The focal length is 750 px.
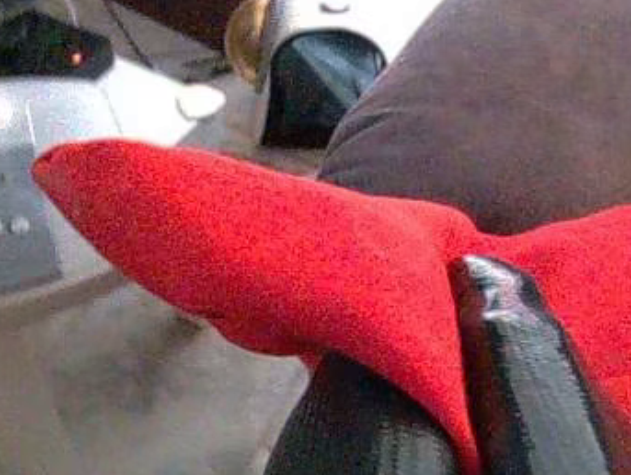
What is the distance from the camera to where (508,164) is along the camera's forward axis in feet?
1.200

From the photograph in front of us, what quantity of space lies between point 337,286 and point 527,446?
0.022m

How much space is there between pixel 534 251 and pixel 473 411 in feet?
0.178

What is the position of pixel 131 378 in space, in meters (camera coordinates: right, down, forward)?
(-0.216, 0.167, 0.894)

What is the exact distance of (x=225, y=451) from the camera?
33.18 inches

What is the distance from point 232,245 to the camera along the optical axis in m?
0.072

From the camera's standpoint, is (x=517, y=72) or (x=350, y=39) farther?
(x=350, y=39)

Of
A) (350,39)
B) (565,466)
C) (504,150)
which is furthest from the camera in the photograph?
(350,39)

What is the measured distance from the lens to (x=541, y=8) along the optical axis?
458 mm

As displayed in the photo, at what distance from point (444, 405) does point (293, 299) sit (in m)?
0.017

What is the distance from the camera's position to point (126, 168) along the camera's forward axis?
76 mm

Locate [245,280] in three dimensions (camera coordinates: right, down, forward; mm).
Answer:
(-6, 4, 71)

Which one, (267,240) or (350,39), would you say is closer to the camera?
(267,240)

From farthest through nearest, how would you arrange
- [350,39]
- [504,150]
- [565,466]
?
1. [350,39]
2. [504,150]
3. [565,466]

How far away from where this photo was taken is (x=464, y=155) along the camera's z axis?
37.1 centimetres

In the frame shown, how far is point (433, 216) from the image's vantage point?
0.293ft

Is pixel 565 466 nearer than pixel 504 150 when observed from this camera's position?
Yes

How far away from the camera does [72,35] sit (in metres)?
0.715

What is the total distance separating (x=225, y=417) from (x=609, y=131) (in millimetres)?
607

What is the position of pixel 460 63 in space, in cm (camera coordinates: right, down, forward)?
(8.3, -9.9, 41.6)

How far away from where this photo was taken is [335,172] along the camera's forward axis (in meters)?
0.395

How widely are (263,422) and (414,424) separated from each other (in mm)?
832
